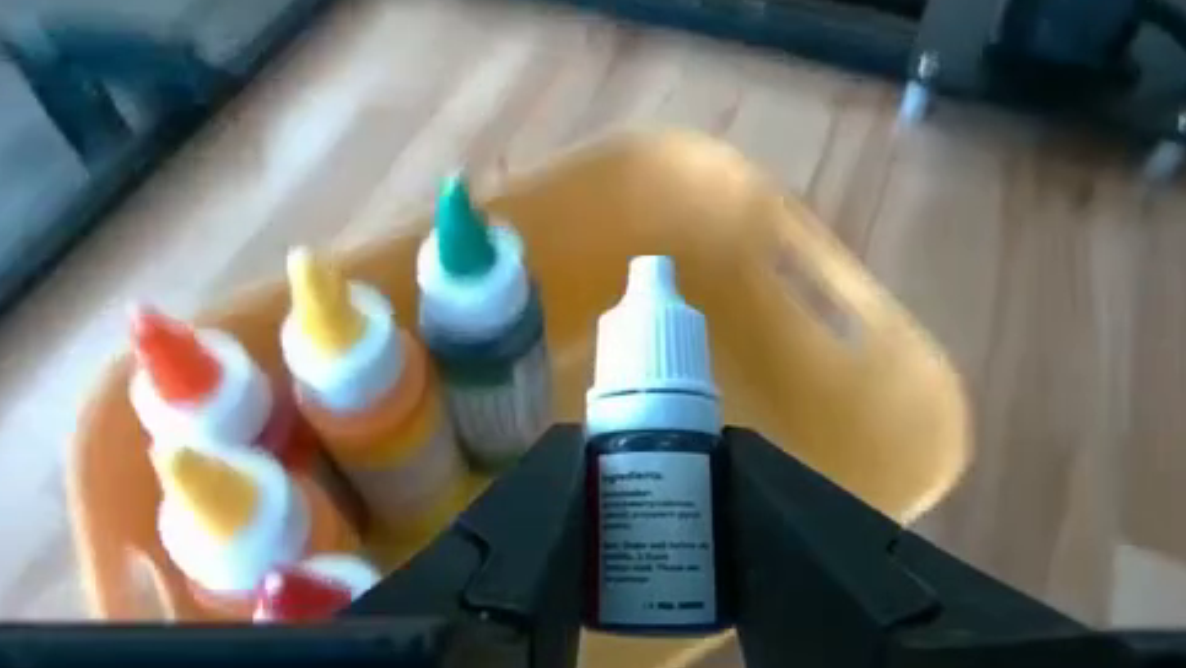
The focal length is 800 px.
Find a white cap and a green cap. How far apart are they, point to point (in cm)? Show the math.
White cap: pixel (654, 389), depth ≈ 10.0 cm
Green cap: pixel (457, 222), depth ≈ 19.1 cm
Gap in the image plane ≈ 5.2 cm
Depth gap = 19.1 − 10.0 = 9.1 cm
Straight-line distance = √(gap in the image plane² + depth gap²) = √(5.2² + 9.1²) = 10.5 cm
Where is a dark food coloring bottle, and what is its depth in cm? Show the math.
Position in the image: (654, 593)
Edges: (588, 444), (720, 444)
Size in pixels = 720 − 588 = 132 px
True size ≈ 1.6 cm
Depth = focal length × true size / size in pixels = 800 × 1.6 / 132 = 9.7 cm
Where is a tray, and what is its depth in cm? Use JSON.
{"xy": [836, 372], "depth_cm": 24.3}
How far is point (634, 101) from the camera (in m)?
0.40
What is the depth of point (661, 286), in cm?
11.0
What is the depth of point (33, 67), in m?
0.39
